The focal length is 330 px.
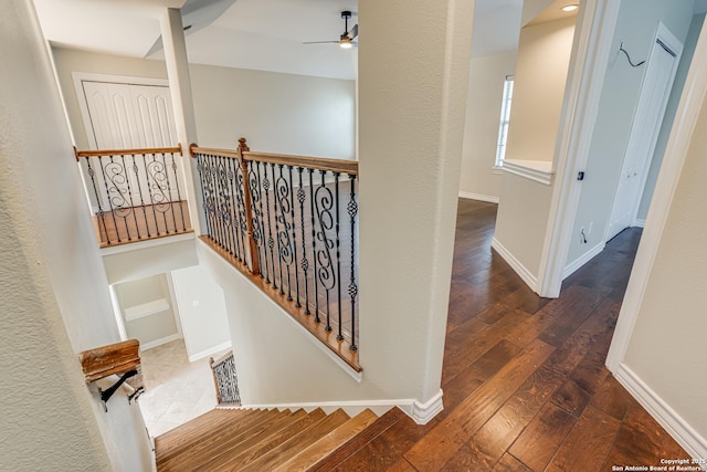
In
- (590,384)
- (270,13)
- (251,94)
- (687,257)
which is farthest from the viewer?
(251,94)

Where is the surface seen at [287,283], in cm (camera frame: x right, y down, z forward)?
(-50, 36, 248)

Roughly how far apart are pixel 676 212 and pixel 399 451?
1.50 metres

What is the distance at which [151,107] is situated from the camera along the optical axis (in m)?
4.81

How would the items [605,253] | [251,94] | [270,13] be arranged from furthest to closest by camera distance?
1. [251,94]
2. [270,13]
3. [605,253]

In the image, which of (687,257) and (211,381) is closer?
(687,257)

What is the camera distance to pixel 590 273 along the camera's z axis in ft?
9.16

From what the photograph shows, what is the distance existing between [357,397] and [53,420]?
1.38 m

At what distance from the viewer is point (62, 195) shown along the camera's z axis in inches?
52.4

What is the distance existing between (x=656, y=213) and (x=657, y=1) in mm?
2386

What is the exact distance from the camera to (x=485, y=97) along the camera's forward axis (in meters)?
5.54

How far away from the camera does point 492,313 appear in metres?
2.24

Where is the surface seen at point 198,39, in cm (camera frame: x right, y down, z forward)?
(-215, -273, 451)

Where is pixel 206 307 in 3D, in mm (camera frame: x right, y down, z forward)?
(-2627, 1279, 5789)

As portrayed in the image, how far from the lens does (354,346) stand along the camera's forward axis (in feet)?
5.76

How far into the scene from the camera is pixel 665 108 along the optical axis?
370 centimetres

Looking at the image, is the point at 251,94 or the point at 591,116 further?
the point at 251,94

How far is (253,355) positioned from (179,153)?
2316 millimetres

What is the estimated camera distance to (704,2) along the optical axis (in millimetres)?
3277

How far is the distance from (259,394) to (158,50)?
4543 mm

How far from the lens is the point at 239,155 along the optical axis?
8.23ft

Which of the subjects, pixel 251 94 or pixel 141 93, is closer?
pixel 141 93

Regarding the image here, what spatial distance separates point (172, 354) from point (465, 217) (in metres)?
5.83
